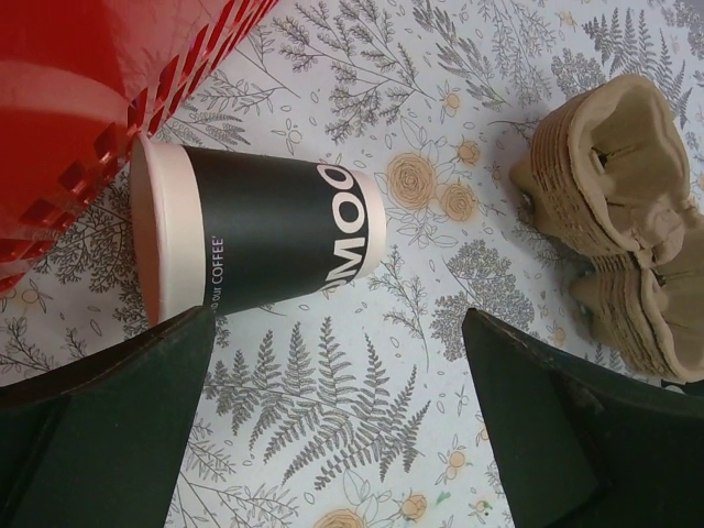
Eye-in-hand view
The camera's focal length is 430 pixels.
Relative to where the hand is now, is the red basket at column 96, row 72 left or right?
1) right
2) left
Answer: 2) left
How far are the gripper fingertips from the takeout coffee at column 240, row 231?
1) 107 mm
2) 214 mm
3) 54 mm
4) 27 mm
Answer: 3) 54 mm
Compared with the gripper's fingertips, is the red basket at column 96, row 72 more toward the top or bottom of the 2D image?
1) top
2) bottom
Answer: 1) top
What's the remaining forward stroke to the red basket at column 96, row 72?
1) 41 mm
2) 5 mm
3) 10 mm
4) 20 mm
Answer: 4) 20 mm
